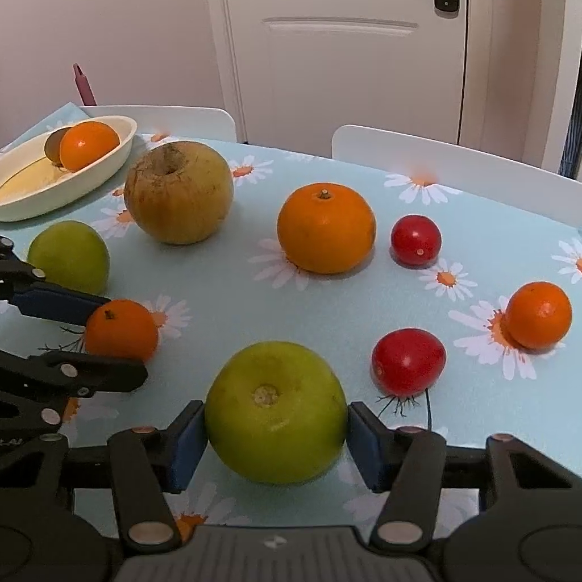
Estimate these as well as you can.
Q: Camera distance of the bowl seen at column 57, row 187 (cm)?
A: Estimated at 31.7 centimetres.
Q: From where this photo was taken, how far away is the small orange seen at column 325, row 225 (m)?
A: I'd say 0.226 metres.
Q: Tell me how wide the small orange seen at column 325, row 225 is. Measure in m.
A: About 0.057 metres, judging by the image.
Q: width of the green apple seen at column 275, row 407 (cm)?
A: About 4.4 centimetres.
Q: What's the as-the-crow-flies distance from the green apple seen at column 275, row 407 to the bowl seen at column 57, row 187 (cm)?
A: Roughly 30.1 centimetres in a straight line.
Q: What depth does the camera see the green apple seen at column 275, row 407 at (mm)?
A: That's 123 millimetres.
